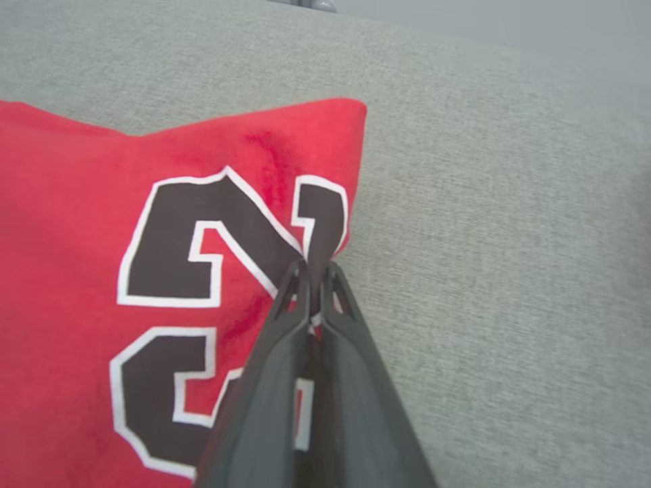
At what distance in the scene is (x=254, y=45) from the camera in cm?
22.1

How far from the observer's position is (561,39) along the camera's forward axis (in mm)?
488

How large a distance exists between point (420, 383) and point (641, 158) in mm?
201

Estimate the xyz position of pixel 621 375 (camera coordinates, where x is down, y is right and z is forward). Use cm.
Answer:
(5.4, 12.1, 13.9)

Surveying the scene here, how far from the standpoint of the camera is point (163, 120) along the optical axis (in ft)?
0.584

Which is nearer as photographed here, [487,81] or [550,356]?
[550,356]

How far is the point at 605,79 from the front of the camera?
248 millimetres

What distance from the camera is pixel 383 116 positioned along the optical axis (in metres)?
0.194

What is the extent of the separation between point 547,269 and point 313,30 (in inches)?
8.53

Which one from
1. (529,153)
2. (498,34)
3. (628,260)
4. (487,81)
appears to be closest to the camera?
(628,260)

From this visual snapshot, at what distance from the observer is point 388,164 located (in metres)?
0.177

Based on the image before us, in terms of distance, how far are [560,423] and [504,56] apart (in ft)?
0.784

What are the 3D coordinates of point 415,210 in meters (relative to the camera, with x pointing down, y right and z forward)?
(-0.016, 0.043, 0.165)

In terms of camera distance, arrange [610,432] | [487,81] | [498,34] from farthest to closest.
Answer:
[498,34]
[487,81]
[610,432]

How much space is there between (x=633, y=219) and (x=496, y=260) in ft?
0.291

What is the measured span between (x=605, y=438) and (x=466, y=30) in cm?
55.2

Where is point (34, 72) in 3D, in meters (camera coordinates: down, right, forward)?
(-0.110, -0.185, 0.192)

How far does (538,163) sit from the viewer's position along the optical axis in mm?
190

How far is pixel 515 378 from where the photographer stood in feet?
0.441

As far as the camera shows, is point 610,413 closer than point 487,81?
Yes

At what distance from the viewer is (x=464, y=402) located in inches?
5.07
